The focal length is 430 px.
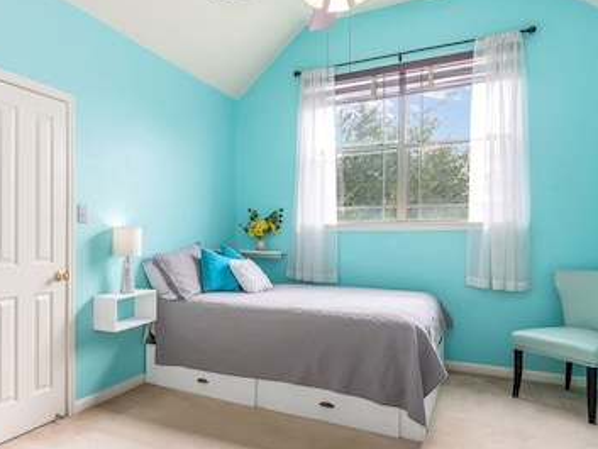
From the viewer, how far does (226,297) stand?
3.16m

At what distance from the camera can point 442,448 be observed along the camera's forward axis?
8.09ft

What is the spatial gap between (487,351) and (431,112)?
2086 mm

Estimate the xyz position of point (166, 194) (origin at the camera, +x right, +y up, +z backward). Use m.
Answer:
(-1.15, 0.26, -3.53)

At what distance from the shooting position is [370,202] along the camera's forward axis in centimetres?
422

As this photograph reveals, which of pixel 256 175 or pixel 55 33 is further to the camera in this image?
pixel 256 175

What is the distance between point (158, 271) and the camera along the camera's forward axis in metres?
3.19

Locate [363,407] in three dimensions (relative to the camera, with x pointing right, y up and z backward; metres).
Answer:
(0.36, -1.09, -2.62)

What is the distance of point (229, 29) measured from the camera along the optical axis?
3.72m

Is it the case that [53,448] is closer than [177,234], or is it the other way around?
[53,448]

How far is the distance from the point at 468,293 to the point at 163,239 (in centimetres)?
261

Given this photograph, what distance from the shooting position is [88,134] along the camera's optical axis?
8.90 ft

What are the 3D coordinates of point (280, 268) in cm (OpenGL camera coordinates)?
(-23, -46, -445)

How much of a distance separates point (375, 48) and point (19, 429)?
4112mm

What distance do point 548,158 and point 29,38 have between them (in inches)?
149

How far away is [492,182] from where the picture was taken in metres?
3.77

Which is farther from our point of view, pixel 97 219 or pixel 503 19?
pixel 503 19

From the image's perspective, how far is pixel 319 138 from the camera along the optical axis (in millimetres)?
4238

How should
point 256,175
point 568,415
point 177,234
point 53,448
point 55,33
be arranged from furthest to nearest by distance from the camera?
point 256,175 > point 177,234 > point 568,415 > point 55,33 > point 53,448

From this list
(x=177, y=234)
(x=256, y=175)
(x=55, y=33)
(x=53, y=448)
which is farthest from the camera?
(x=256, y=175)

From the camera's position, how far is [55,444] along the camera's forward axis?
2112 millimetres

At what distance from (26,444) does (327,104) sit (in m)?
3.64

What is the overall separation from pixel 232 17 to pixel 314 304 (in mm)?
2464
